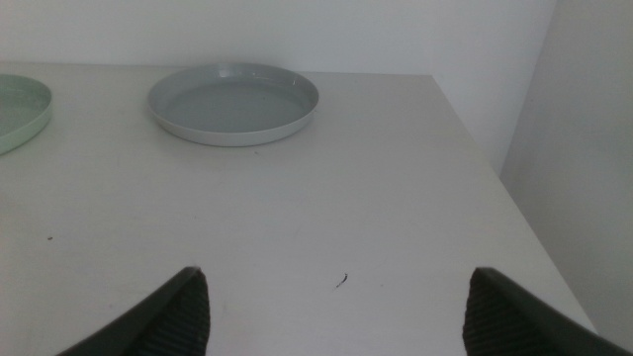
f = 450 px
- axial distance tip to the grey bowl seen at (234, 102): 42.6 cm.
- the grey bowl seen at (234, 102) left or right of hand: Left.
